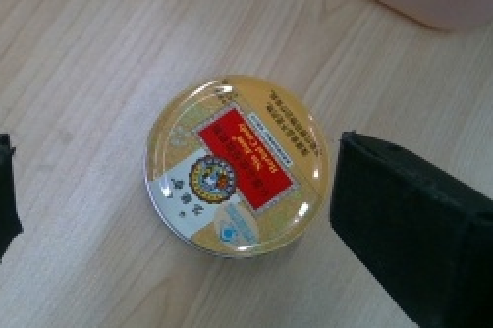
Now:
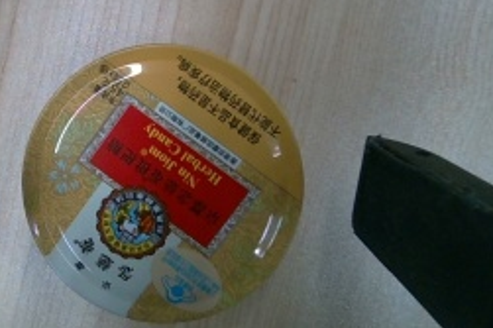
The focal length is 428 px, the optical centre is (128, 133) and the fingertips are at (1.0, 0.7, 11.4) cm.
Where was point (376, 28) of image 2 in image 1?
[393, 126]
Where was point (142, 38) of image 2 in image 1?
[248, 74]
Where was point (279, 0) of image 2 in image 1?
[335, 89]
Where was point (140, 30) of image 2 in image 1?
[245, 71]
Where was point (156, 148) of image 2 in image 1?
[242, 138]
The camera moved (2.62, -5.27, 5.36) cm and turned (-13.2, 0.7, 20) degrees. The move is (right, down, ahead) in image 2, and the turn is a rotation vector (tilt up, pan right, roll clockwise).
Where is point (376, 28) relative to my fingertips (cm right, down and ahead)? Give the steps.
Same point in image 1: (393, 126)
Lens distortion: small
With the camera's turn undone = (393, 126) rotated by (13.2, -0.7, -20) degrees = (364, -68)
Shift in y = -68 - 28 = -96 px
Pixels from centre = -68 - 133 = -201 px
Depth = (focal length * move down - pixels from centre * move ahead) / shift = (428 * (-5.27) - (-201) * 5.36) / (-96) = (-2255.56 - (-1077.36)) / (-96) = -1178.2 / (-96) = 12.3 cm
Right of the camera = (x - centre x) * depth / focal length = (376 - 128) * 12.3 / 428 = 7.1 cm
Down from the camera = (y - centre y) * depth / focal length = (28 - 133) * 12.3 / 428 = -3.0 cm
From the fingertips = (right, down, depth) - fingertips = (7.1, -3.0, 12.3) - (1.0, 0.7, 11.4) = (6.1, -3.7, 0.9) cm
If I closed now, would that point be between the fingertips? no
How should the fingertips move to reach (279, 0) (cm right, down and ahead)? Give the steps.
Same point in image 1: (335, 89)
Lens distortion: small
With the camera's turn undone = (335, 89) rotated by (13.2, -0.7, -20) degrees = (296, -86)
Shift in y = -86 - 0 = -86 px
Pixels from centre = -86 - 133 = -219 px
Depth = (focal length * move down - pixels from centre * move ahead) / shift = (428 * (-5.27) - (-219) * 5.36) / (-86) = (-2255.56 - (-1173.84)) / (-86) = -1081.72 / (-86) = 12.6 cm
Right of the camera = (x - centre x) * depth / focal length = (279 - 128) * 12.6 / 428 = 4.4 cm
Down from the camera = (y - centre y) * depth / focal length = (0 - 133) * 12.6 / 428 = -3.9 cm
From the fingertips = (right, down, depth) - fingertips = (4.4, -3.9, 12.6) - (1.0, 0.7, 11.4) = (3.4, -4.6, 1.2) cm
If I closed now, would that point be between the fingertips? no
